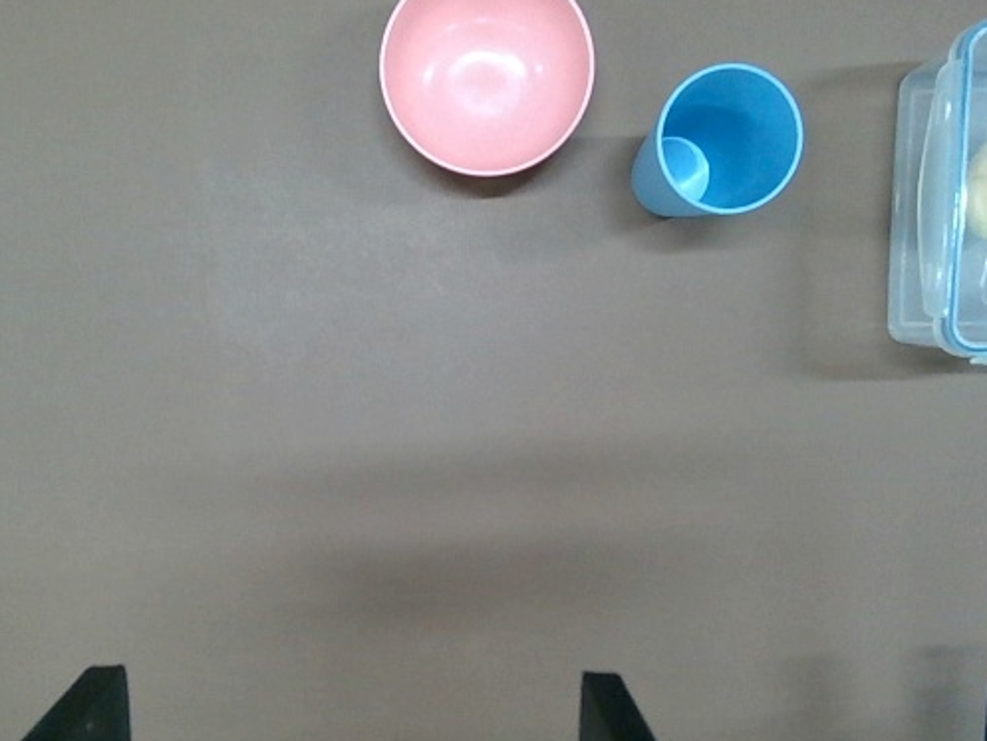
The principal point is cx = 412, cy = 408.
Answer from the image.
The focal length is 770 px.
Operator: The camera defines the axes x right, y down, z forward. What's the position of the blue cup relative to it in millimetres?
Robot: (206, -173, 508)
